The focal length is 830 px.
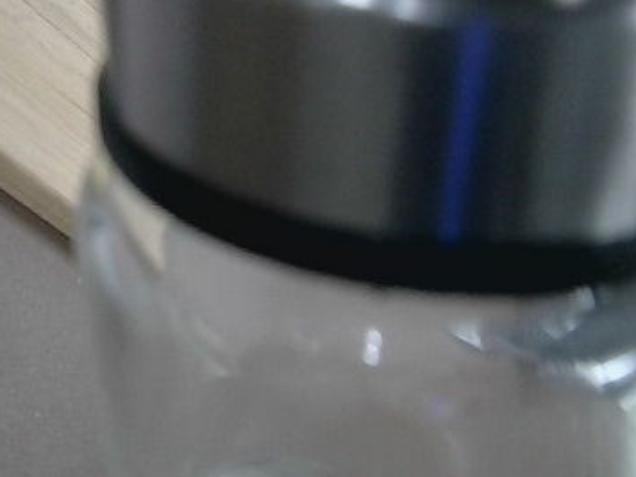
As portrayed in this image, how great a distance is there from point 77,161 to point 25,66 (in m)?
0.053

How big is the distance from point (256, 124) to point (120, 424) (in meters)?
0.137

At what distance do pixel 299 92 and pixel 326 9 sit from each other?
0.116 ft

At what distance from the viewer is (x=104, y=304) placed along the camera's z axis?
351mm

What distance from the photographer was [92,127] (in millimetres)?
391

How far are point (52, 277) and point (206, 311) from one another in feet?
0.218

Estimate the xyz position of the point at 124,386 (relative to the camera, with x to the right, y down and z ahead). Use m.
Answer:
(-0.078, 0.059, 0.327)

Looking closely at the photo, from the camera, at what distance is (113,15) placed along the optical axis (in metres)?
0.405

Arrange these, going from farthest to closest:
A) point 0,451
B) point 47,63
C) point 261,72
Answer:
point 47,63 > point 261,72 > point 0,451

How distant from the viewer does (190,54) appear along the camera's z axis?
36.3 cm

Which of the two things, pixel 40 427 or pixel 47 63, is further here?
pixel 47 63

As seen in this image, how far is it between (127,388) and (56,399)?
3.0 cm

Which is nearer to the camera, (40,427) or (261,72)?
(40,427)

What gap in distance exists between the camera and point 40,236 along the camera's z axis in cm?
34.6

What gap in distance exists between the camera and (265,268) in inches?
13.70

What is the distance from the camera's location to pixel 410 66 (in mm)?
352

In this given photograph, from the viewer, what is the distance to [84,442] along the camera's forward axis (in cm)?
30.6

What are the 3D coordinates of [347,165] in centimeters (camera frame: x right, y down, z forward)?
(1.3, -3.2, 35.9)

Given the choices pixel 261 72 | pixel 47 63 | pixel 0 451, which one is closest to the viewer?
pixel 0 451

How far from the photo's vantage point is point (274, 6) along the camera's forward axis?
34.7 cm

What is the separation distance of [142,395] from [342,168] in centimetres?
12.8

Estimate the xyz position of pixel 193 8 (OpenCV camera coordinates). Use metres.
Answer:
(-0.055, -0.101, 0.361)
